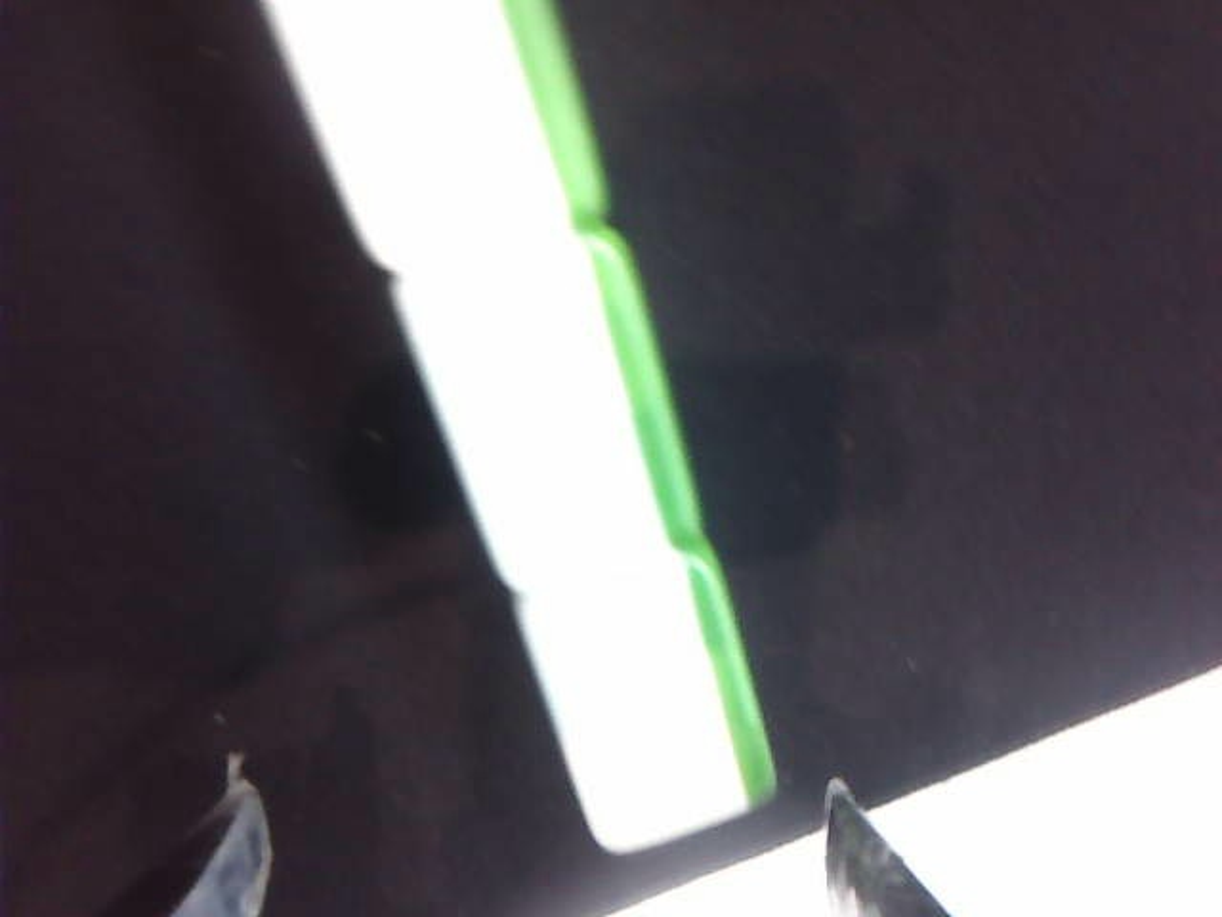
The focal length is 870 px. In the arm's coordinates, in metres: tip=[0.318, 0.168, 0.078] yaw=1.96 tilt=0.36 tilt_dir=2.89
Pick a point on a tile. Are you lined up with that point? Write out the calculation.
Tile: pixel (659, 767)
Where the gripper would land: (511, 632)
Error right in the image ~ 0.013 m
Error up in the image ~ 0.005 m (measured parallel to the ground, though from here the point appears below the landing spot)
Image right, in the arm's axes = (cos(yaw), sin(yaw)) = (cos(1.96), sin(1.96)) = (-0.379, 0.925)
Image up, in the arm's axes = (-sin(yaw), cos(yaw)) = (-0.925, -0.379)
Move = error right * image right + error up * image up = 0.013 * (-0.379, 0.925) + 0.005 * (-0.925, -0.379) = (-0.010, 0.010) m
New position = tip + move = (0.318, 0.168) + (-0.010, 0.010) = (0.308, 0.178) m
Length of the move = sqrt((-0.010)**2 + 0.010**2) = 0.014 m
Lined up (within 0.02 m)? 0.014 < 0.02, so yes
